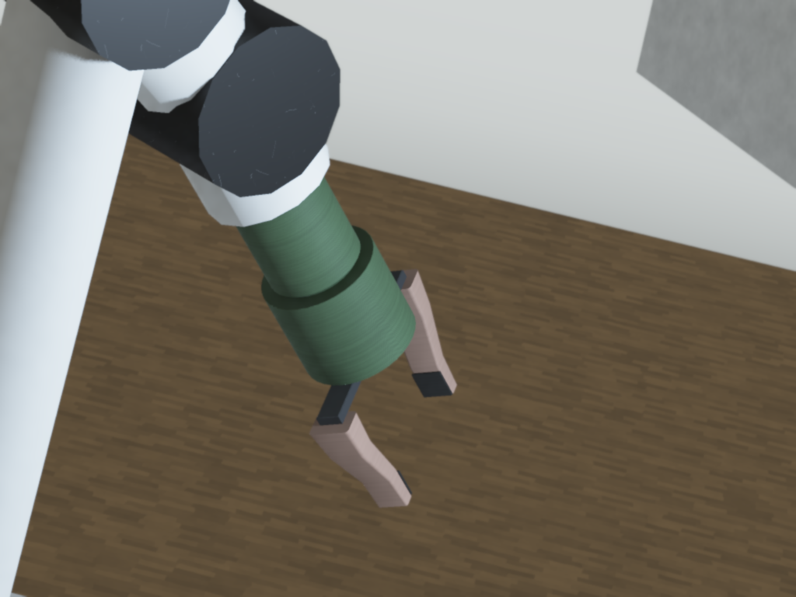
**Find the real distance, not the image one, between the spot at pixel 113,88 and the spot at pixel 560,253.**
My estimate is 464 cm.

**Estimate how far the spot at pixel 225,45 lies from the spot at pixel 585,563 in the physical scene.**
331 cm or so.

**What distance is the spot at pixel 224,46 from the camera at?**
The depth is 153 cm.

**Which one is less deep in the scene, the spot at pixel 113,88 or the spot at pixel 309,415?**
That's the spot at pixel 113,88.

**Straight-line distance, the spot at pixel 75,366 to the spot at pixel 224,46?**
Roughly 361 cm in a straight line.

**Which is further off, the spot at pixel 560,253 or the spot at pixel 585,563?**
The spot at pixel 560,253 is the farther one.

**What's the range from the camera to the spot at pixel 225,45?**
Close to 153 cm.

